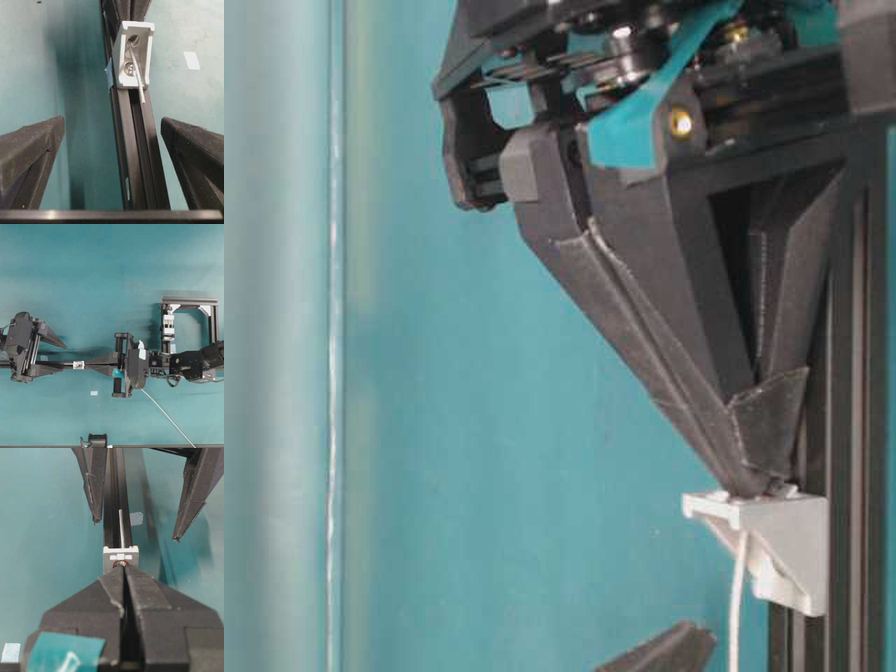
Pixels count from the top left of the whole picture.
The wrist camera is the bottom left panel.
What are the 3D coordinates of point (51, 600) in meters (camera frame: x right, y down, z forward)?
(-0.043, 0.029, 0.216)

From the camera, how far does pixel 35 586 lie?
22.5cm

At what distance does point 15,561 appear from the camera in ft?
0.796

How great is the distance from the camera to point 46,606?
0.213 metres

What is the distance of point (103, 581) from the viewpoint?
4.68 inches

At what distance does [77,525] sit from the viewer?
0.272 m

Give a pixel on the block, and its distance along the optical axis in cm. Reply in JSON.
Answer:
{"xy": [120, 554], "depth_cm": 17.3}

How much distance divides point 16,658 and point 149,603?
12.8cm

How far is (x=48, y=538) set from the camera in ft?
0.856

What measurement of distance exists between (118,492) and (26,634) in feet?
0.415

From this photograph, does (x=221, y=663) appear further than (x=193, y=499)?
No

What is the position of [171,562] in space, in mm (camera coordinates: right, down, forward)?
(47, 2, 241)

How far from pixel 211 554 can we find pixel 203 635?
0.604ft

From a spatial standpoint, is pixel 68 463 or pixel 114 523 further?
pixel 68 463

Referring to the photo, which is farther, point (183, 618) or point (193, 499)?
point (193, 499)

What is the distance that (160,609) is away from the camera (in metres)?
0.087

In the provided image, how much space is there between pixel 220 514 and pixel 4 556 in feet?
0.644

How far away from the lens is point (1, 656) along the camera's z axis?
0.618 feet
